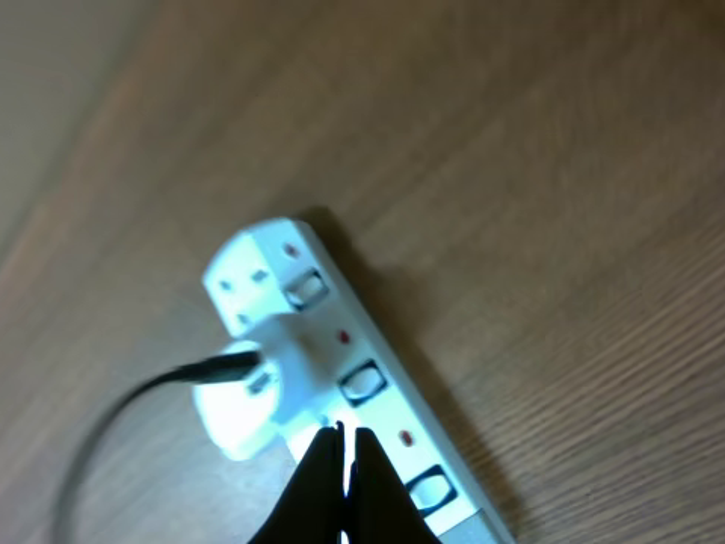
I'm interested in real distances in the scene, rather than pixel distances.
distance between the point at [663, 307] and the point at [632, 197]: 0.04m
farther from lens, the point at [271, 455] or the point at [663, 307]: the point at [271, 455]
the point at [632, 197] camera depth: 0.20m
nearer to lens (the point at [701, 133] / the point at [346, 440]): the point at [701, 133]
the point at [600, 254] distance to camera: 0.20m
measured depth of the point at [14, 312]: 0.43m
